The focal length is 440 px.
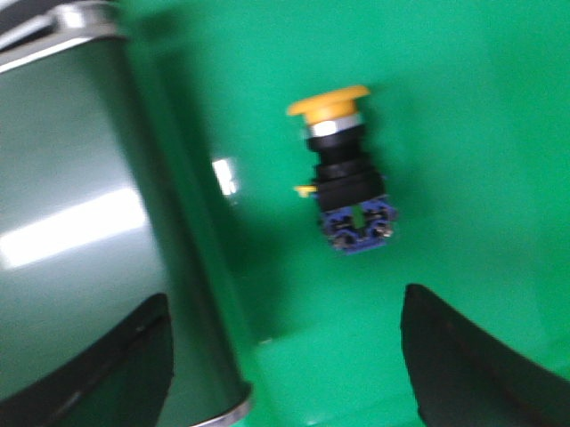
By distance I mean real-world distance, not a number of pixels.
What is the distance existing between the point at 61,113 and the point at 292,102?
11.1cm

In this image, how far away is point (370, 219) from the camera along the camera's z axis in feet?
0.67

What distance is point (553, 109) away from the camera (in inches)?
9.12

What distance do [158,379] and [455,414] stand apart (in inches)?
2.50

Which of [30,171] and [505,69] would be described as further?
[505,69]

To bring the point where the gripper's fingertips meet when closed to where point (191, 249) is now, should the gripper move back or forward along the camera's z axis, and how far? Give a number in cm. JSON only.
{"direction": "forward", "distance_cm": 6.0}

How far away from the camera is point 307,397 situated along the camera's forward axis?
243 millimetres

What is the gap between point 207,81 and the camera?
22.7 cm

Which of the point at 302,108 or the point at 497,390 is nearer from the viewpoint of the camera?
the point at 497,390

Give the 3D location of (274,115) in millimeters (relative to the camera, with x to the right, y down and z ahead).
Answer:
(-4, -46, 229)

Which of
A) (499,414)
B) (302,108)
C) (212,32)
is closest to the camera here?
(499,414)

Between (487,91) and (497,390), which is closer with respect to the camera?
(497,390)

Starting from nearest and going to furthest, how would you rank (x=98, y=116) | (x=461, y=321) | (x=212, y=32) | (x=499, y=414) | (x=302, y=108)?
1. (x=499, y=414)
2. (x=461, y=321)
3. (x=98, y=116)
4. (x=302, y=108)
5. (x=212, y=32)

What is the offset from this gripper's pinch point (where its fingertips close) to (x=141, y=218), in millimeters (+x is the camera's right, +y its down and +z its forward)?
(-56, -26, 48)

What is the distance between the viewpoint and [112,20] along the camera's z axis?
0.554ft

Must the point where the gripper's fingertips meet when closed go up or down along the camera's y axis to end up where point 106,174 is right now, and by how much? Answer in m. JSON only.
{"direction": "up", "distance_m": 0.042}

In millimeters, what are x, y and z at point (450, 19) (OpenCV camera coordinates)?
(86, -94, 226)

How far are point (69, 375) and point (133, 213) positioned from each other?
0.308ft

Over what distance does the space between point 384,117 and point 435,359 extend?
0.16m

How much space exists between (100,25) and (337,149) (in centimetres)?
10.6

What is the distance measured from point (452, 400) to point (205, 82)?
0.19 m

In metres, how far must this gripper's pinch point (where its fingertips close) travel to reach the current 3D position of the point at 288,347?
0.13

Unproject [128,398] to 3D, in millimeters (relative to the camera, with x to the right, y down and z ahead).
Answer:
(-30, 38, 85)

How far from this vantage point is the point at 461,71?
22.8 cm

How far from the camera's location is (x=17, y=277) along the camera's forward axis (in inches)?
6.48

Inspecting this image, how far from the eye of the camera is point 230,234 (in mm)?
233

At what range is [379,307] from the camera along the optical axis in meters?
0.24
